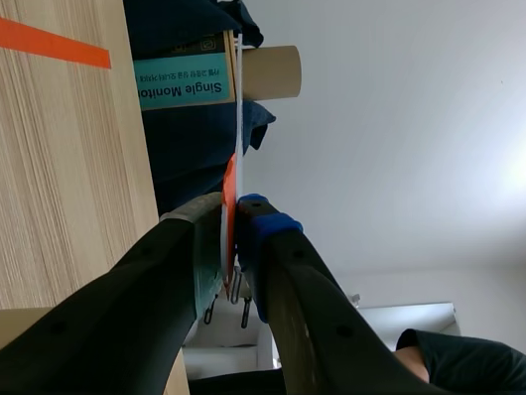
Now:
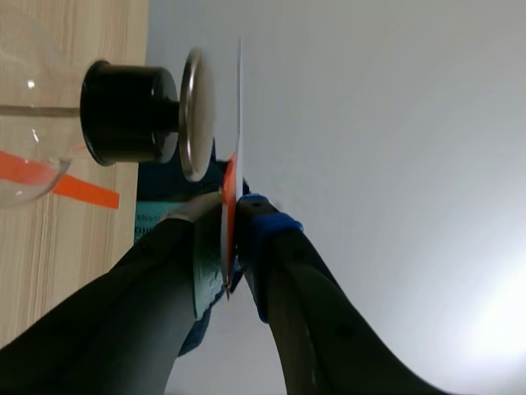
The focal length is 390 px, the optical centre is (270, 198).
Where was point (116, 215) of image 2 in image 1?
[110, 76]
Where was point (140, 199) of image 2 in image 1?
[138, 58]
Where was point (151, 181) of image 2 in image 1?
[144, 33]
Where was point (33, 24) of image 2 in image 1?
out of view
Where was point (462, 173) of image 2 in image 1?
out of view
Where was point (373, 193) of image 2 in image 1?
[405, 23]
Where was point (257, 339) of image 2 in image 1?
[292, 194]
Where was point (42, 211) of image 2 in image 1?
[9, 74]
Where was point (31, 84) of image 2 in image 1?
out of view
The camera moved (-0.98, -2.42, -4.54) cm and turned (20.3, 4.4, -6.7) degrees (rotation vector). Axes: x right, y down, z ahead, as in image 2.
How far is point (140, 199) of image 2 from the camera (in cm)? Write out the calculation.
Match in image 1: (138, 58)
Lens distortion: small
Without the rotation = (138, 58) rotated by (-20.3, -4.4, 6.7) degrees = (122, 184)
Disparity in x = 122 - 140 = -18 px
Pixels from centre = 122 - 270 = -148 px
Depth = (focal length * move right - pixels from centre * move ahead) / disparity = (390 * (-0.98) - (-148) * (-4.54)) / (-18) = (-382.2 - 671.92) / (-18) = -1054.12 / (-18) = 58.6 cm
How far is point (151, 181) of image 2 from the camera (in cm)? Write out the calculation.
Match in image 1: (144, 33)
Lens distortion: small
Without the rotation = (144, 33) rotated by (-20.3, -4.4, 6.7) degrees = (134, 164)
Disparity in x = 134 - 151 = -17 px
Pixels from centre = 134 - 270 = -136 px
Depth = (focal length * move right - pixels from centre * move ahead) / disparity = (390 * (-0.98) - (-136) * (-4.54)) / (-17) = (-382.2 - 617.44) / (-17) = -999.64 / (-17) = 58.8 cm
